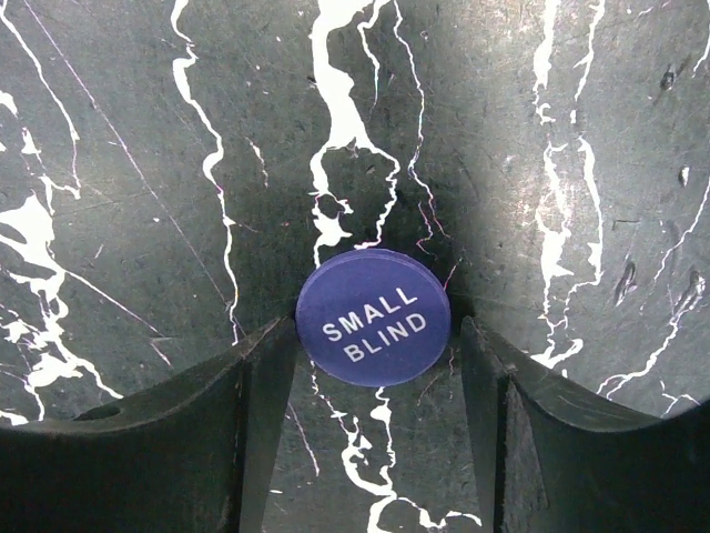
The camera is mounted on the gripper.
[INFO] sensor-to-spot at pixel (598,348) distance: 14.8 cm.
[INFO] camera depth of the spot at pixel (409,153): 12.8 cm.
[INFO] the spot at pixel (582,323) camera depth: 14.5 cm.
[INFO] the spot at pixel (285,267) depth value: 14.6 cm.
